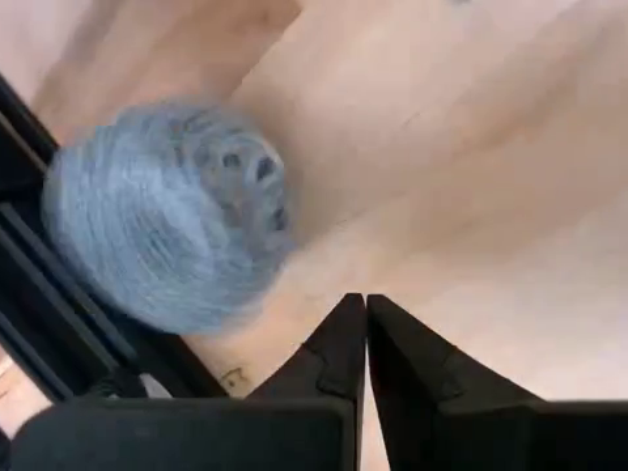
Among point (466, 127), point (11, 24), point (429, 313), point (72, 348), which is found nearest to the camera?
point (466, 127)

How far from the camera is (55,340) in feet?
0.630

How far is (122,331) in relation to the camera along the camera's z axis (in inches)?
6.55

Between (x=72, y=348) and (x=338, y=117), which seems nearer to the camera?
(x=338, y=117)

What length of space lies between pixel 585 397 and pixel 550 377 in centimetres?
1.1

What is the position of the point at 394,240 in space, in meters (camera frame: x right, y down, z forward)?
(0.024, 0.001, 0.127)

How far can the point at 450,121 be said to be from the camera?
4.33 inches

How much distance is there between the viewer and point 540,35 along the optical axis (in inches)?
3.80

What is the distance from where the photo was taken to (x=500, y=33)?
3.92 inches

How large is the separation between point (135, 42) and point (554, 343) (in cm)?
15.8

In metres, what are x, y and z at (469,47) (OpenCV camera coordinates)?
(0.038, -0.046, 0.103)

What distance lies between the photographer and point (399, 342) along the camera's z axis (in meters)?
0.076

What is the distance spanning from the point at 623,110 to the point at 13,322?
0.784 ft

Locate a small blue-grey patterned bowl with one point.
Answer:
(169, 215)

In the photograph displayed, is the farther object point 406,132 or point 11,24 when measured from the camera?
point 11,24

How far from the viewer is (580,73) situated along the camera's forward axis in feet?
0.316

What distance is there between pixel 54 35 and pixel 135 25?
35mm

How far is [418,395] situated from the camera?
6.5 centimetres
